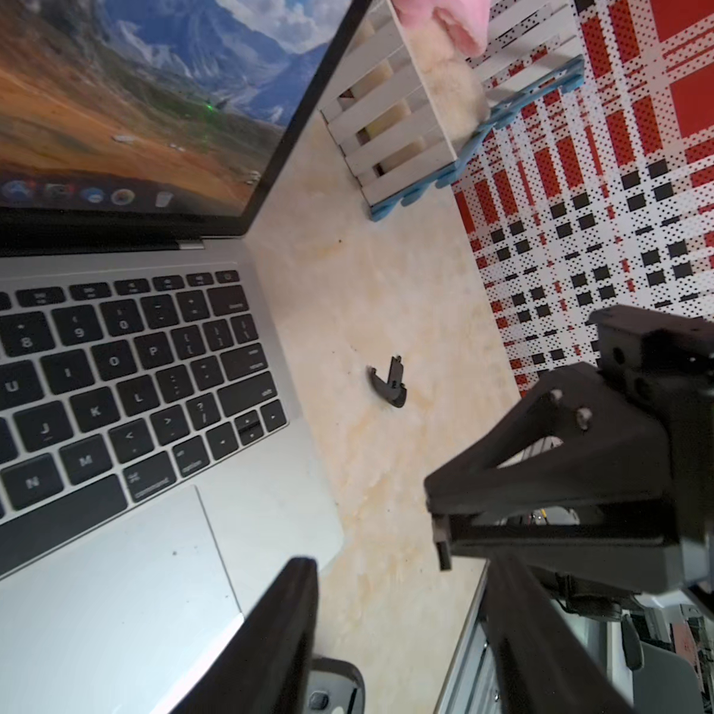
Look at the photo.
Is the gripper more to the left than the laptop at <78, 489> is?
no
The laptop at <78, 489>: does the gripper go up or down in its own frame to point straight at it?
down
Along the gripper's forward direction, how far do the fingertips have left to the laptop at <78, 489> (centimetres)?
6.6 cm
